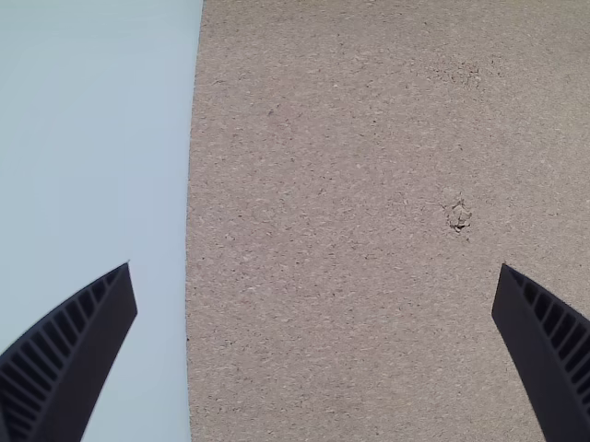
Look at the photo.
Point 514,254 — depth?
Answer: The z-distance from the camera to point 514,254 is 22.0 centimeters.
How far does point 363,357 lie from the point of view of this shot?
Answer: Relative to the camera, point 363,357 sits at a depth of 21.4 centimeters.
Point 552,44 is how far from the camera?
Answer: Point 552,44 appears at a camera distance of 22.9 centimeters.
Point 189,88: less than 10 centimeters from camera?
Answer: No
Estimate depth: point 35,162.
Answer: The distance between the lens and point 35,162 is 21.7 centimeters.
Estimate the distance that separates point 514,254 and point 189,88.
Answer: As the crow flies, point 514,254 to point 189,88 is 16.9 centimeters.
